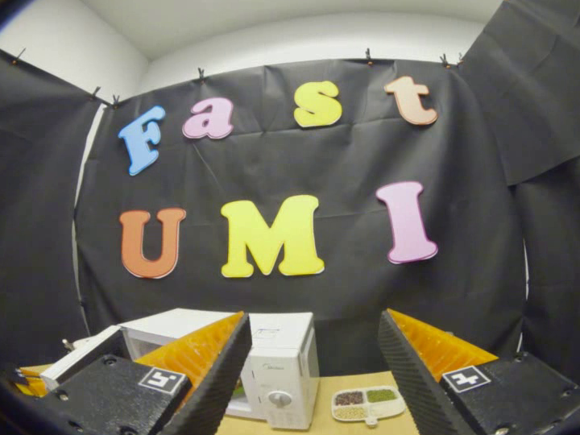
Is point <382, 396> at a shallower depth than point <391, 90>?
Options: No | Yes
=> Yes
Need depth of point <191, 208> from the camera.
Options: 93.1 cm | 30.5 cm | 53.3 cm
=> 93.1 cm
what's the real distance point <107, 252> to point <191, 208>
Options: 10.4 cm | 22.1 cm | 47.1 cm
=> 47.1 cm
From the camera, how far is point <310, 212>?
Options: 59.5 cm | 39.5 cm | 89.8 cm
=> 89.8 cm
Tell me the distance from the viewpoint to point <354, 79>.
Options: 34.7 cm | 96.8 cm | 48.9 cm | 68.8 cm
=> 96.8 cm
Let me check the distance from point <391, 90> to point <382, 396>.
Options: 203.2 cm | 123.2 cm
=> 123.2 cm
